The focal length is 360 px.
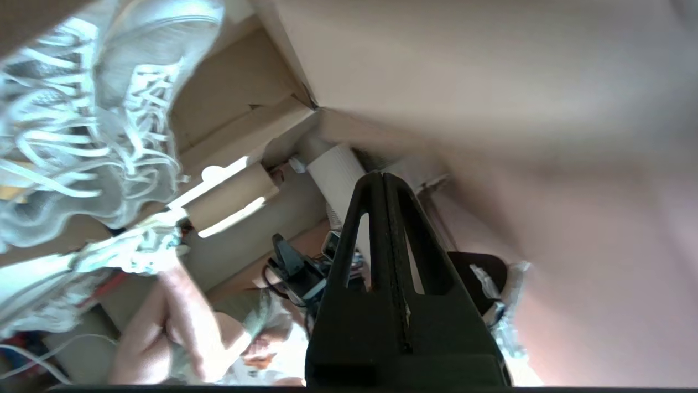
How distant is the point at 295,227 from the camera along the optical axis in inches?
51.67

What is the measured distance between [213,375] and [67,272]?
462 mm

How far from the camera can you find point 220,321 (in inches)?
43.78

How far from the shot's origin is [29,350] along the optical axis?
1.134 meters

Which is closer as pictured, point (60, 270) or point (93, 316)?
point (60, 270)

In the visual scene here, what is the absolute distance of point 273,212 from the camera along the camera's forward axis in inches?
51.20

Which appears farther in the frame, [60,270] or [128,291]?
[128,291]

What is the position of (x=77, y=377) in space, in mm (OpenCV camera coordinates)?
(-873, 581, 1147)

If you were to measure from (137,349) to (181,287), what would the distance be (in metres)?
0.342

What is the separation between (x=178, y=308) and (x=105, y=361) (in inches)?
19.99

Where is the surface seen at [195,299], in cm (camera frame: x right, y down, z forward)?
(-40.2, 27.0, 94.1)

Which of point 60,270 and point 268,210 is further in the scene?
point 268,210

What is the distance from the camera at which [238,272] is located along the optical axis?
1284 millimetres

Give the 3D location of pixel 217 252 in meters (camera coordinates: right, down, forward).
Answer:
(-0.468, 0.200, 1.279)

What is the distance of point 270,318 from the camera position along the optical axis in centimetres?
131.6

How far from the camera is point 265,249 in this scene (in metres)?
1.288

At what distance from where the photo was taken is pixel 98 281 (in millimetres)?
1217

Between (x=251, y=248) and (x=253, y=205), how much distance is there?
25.3 cm

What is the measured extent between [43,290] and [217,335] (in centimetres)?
44.9

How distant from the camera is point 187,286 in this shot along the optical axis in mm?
928

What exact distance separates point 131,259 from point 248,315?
1.512ft
